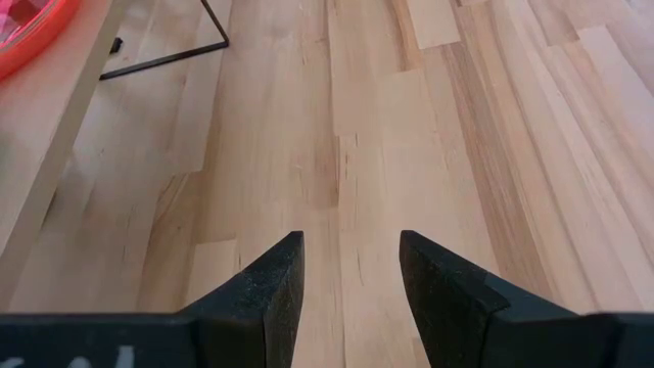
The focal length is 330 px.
Q1. What is the Euclidean distance between the point at (444, 113) and the point at (129, 192)? In cm, please. Number only.
A1. 33.0

Q2. What is the Euclidean distance between the point at (309, 37) and the point at (186, 297)? In cm, please. Number only.
A2. 31.3

Q3. What is the Euclidean distance between the point at (431, 75) and the point at (503, 226)? In cm, please. Number only.
A3. 16.3

Q4. So how far away from us is the point at (444, 113) in this picture? In cm, please. Number only.
A4. 30.1

Q5. Tell me how far into the scene the point at (275, 113) sits, measured from the camera. In cm, please. Number only.
A5. 35.1

Q6. ok so the point at (129, 192) and the point at (503, 226), which one is further away from the camera in this shot
A6. point at (129, 192)

